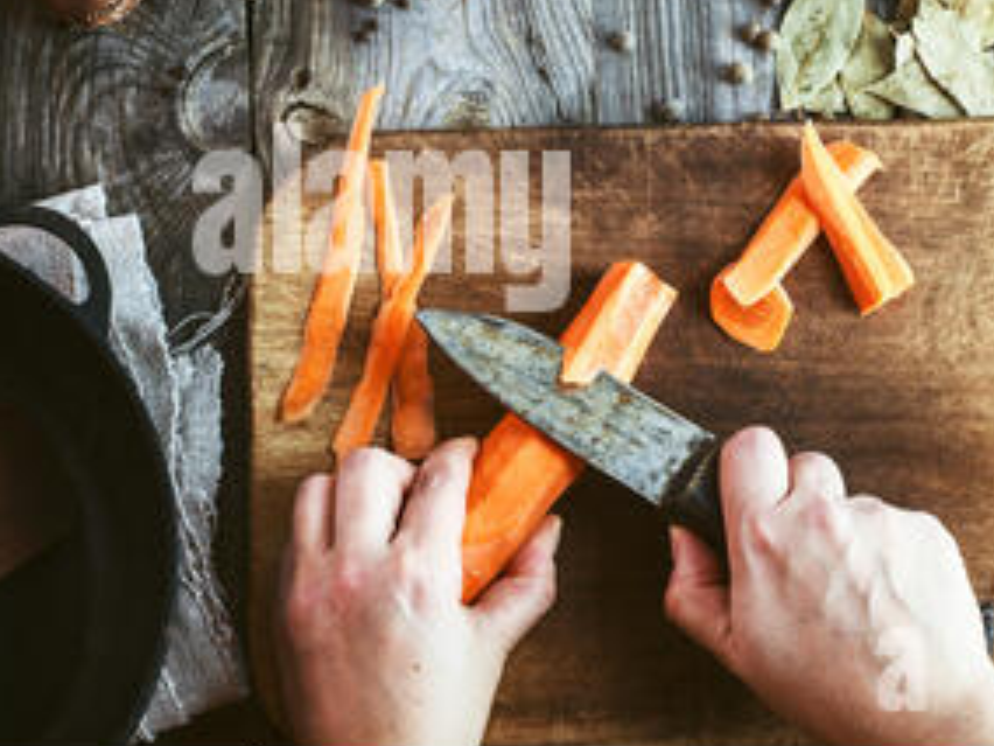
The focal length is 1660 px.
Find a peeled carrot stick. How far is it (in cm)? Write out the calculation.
Position in the image: (530, 453)
Endpoints: (463, 600), (642, 267)
Apparent span = √((642 - 463)² + (600 - 267)²) = 378 px
Actual span ≈ 12.9 cm
Depth = focal length × actual span / apparent span = 1660 × 12.9 / 378 = 56.7 cm
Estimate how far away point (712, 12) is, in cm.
65.4
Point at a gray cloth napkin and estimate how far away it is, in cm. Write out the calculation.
Position in the image: (183, 446)
Endpoints: (92, 187), (225, 698)
Apparent span = √((225 - 92)² + (698 - 187)²) = 528 px
Actual span ≈ 19.3 cm
Depth = focal length × actual span / apparent span = 1660 × 19.3 / 528 = 60.7 cm
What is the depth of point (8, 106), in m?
0.627
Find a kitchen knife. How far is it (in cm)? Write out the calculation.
Position in the image: (593, 418)
Endpoints: (421, 313), (719, 502)
Apparent span = √((719 - 421)² + (502 - 313)²) = 353 px
Actual span ≈ 12.0 cm
Depth = focal length × actual span / apparent span = 1660 × 12.0 / 353 = 56.4 cm
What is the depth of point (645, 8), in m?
0.653
